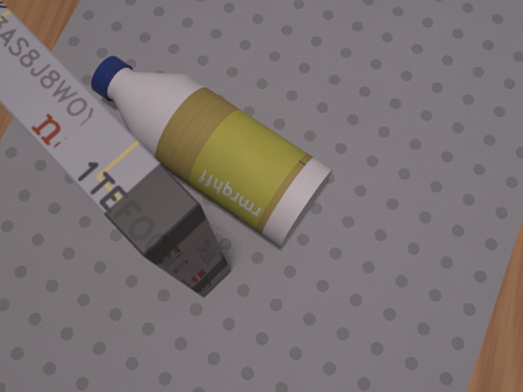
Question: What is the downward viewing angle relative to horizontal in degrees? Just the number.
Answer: 76

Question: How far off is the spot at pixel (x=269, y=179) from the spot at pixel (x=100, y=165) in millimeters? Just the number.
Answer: 168

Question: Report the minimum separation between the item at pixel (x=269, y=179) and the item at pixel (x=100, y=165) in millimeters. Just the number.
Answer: 11

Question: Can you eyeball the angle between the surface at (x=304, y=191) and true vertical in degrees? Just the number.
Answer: 88

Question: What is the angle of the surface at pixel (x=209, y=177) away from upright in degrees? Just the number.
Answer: 41

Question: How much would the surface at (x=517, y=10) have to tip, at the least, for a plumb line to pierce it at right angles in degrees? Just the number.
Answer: 0

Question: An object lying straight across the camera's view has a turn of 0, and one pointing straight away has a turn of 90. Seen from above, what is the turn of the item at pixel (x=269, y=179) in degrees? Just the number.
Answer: 35

